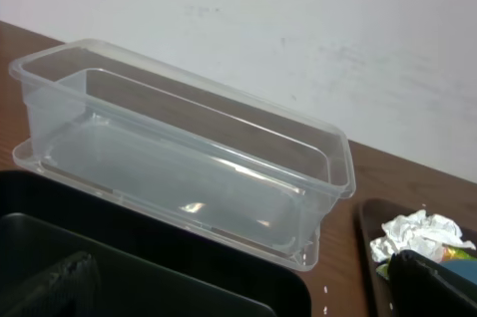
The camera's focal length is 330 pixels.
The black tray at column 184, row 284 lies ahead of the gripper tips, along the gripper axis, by 0.12 m.
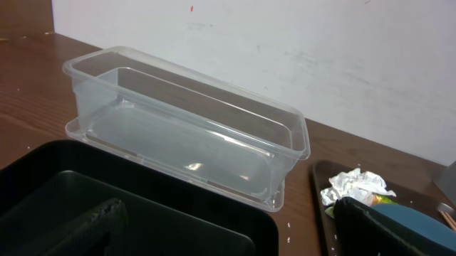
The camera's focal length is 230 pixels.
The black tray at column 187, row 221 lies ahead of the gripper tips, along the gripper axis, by 0.12 m.
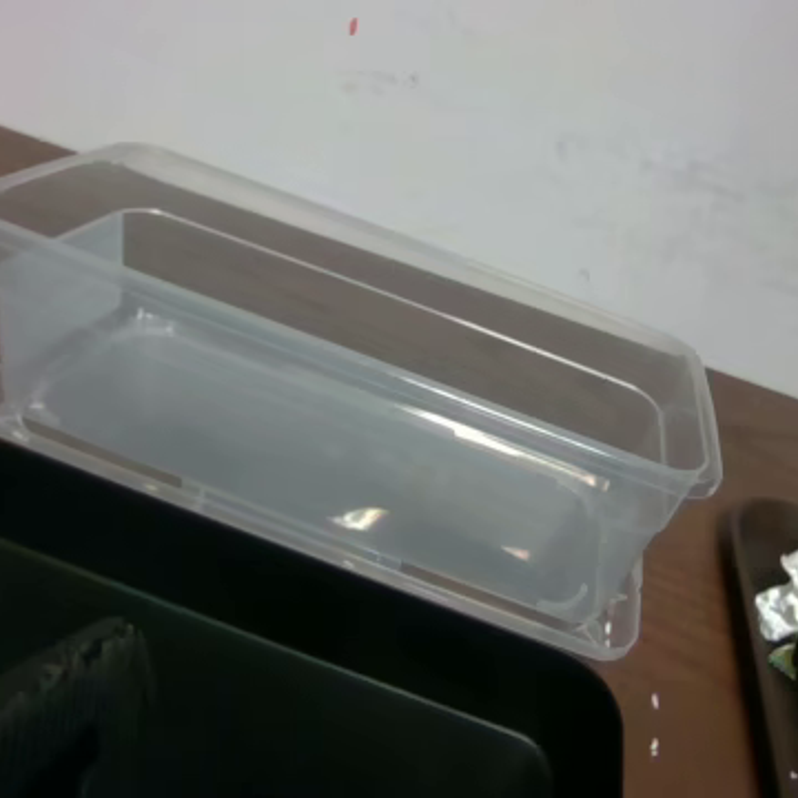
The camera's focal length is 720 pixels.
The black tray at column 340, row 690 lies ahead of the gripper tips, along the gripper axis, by 0.12 m.
